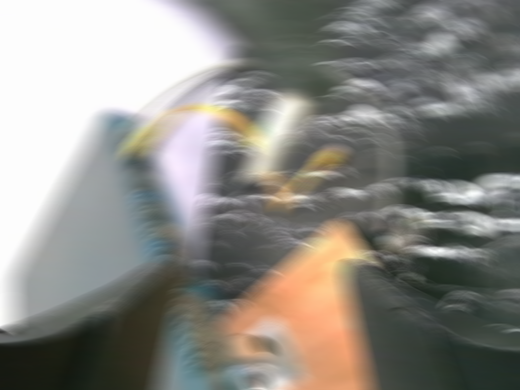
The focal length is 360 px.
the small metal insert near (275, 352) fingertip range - 43.5 cm
